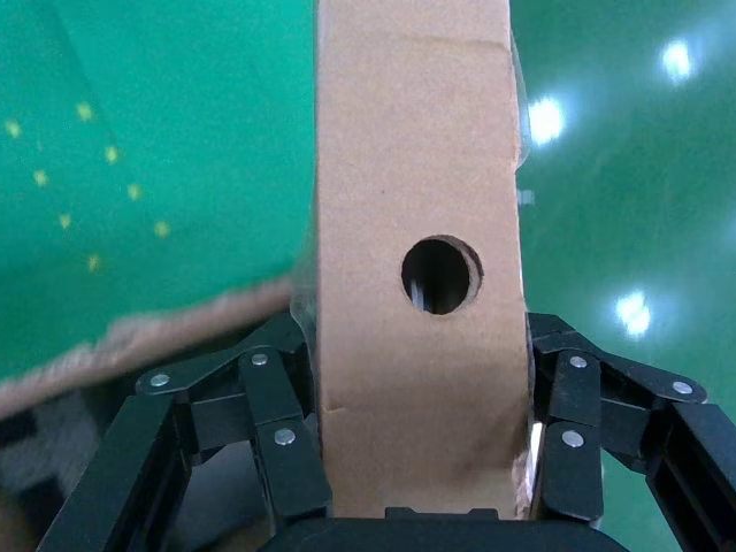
Question: How far does point (x=123, y=144) lie from the point of view of this shot (mm)?
Answer: 580

Question: How far does point (x=131, y=115) lie from the point of view of this shot (mm)?
Answer: 586

Question: How far does point (x=549, y=122) lie from the point of view of this shot (mm)?
Answer: 706

